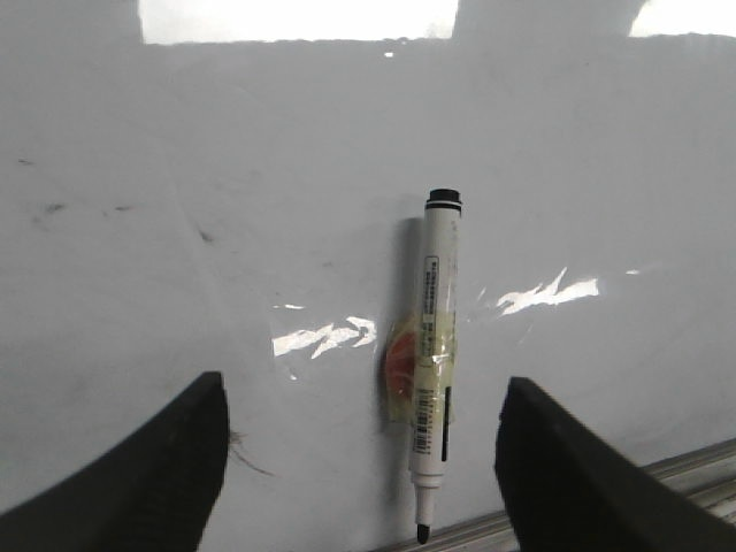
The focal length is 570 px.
Prompt: Figure out the distance from the fingertips to the marker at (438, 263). Roughly is fine.
Response: 121 mm

